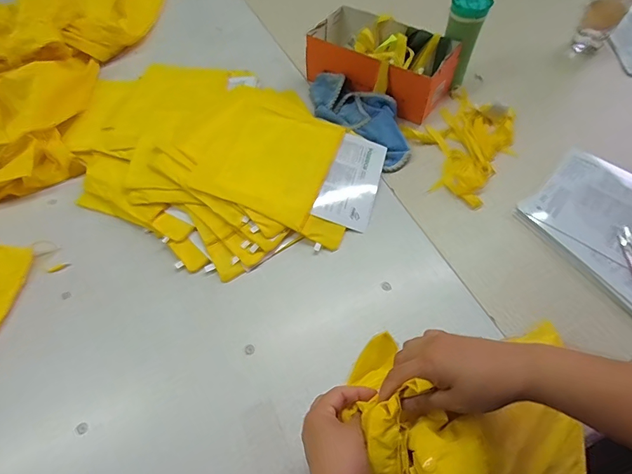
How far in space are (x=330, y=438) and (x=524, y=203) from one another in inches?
22.72

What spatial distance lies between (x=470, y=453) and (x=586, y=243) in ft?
1.595

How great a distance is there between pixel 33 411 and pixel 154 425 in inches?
6.91

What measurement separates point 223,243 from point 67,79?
0.637 metres

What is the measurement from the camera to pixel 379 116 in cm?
81.1

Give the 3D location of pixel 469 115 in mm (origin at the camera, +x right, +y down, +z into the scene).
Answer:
(331, -265, 858)

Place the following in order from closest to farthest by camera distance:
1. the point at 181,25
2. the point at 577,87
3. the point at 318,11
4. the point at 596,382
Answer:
the point at 596,382, the point at 577,87, the point at 181,25, the point at 318,11

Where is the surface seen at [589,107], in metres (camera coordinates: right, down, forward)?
(0.645, -0.307, 0.946)

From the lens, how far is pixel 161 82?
36.17 inches

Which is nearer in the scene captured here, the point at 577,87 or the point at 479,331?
the point at 479,331

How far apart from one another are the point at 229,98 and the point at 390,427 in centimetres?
72.4

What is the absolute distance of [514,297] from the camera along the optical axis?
0.639 meters

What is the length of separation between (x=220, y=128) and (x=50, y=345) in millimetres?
486

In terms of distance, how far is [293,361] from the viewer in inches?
22.70

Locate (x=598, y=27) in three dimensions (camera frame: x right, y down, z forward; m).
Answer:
(0.685, -0.512, 0.974)

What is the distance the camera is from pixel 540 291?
647 mm

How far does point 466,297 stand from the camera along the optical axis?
0.634 metres

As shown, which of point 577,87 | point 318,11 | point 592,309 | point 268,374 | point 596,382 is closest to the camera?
point 596,382

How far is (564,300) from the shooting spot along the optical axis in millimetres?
642

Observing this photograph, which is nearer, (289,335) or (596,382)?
(596,382)

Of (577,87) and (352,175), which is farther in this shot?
(577,87)

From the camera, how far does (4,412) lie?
528mm

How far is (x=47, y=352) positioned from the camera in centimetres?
57.9
